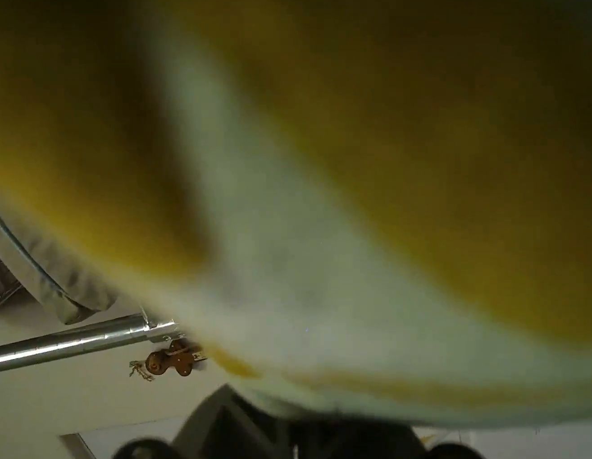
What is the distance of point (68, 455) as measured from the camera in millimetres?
1147

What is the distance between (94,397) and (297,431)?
1.160 m

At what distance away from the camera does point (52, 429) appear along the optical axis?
1.110 m

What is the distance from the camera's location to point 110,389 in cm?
104.1

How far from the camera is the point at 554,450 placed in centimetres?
110.4

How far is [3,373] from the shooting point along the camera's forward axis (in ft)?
3.441

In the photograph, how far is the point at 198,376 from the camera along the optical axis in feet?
3.307

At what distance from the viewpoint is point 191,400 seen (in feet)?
3.406

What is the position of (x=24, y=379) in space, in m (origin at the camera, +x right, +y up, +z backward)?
(-0.706, -0.384, -1.051)

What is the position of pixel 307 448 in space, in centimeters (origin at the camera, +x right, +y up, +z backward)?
(0.2, -4.3, -8.2)

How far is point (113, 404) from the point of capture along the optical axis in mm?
1058

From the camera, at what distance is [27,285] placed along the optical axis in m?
0.429

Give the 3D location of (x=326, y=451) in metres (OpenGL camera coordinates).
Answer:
(0.006, -0.043, -0.081)
